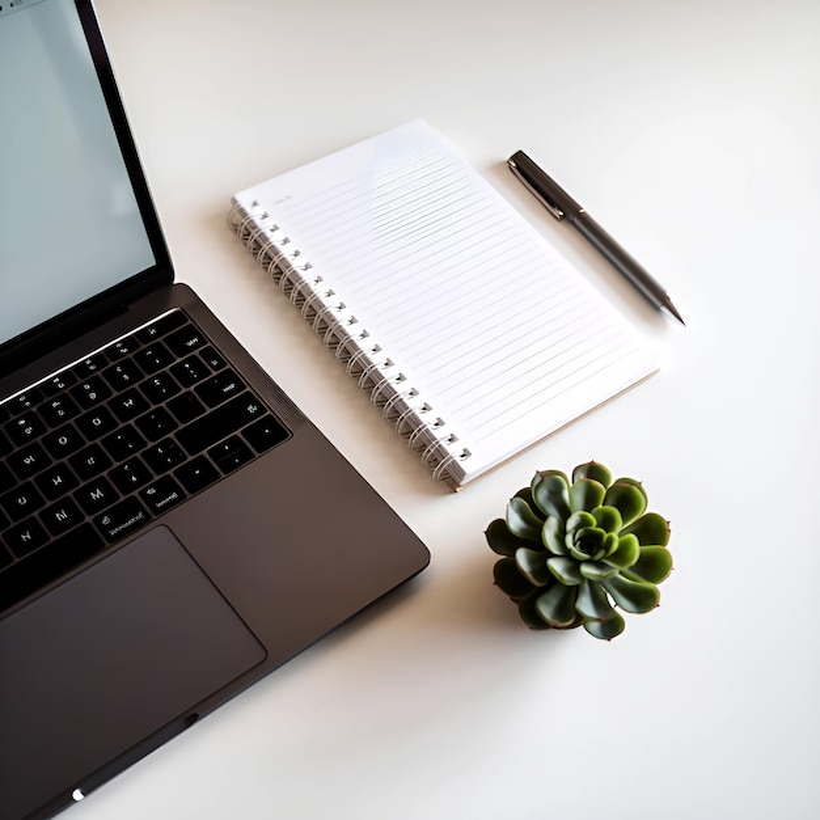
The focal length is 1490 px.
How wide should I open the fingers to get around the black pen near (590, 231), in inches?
about 0.4 inches
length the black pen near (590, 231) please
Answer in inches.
about 5.5 inches
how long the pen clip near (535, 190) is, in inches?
about 1.8 inches
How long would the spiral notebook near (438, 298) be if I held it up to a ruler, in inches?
about 8.4 inches
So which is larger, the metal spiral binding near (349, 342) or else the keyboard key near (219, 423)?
the metal spiral binding
